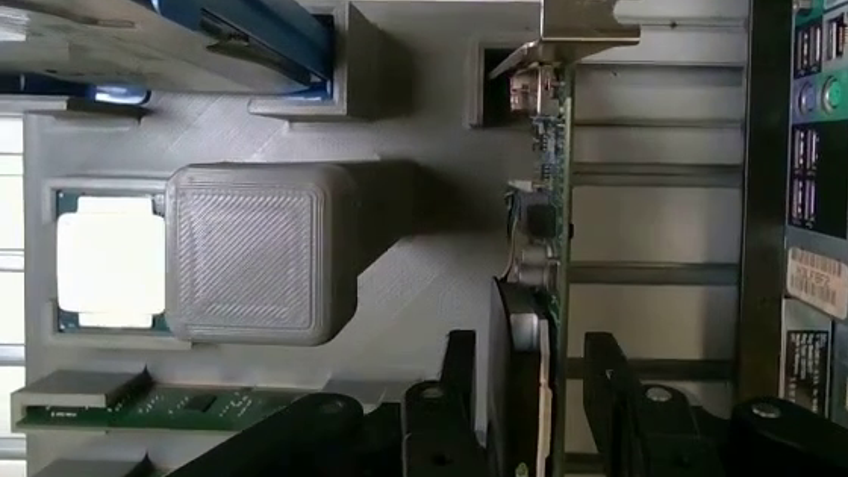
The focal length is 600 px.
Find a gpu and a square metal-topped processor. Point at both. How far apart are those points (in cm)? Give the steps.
Gpu: at (559, 190), depth ~ 15.6 cm
Square metal-topped processor: at (109, 264), depth ~ 22.3 cm
Gap in the image plane ~ 16.3 cm
Depth gap = 22.3 - 15.6 = 6.7 cm
Total distance = sqrt(gap in the image plane**2 + depth gap**2) = sqrt(16.3**2 + 6.7**2) = 17.6 cm
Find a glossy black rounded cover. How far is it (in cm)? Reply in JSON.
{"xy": [524, 420], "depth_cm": 15.9}
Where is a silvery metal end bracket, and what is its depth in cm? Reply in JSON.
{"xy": [588, 17], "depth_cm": 10.9}
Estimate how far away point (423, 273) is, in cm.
23.5
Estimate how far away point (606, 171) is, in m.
0.239
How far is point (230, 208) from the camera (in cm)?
9.2
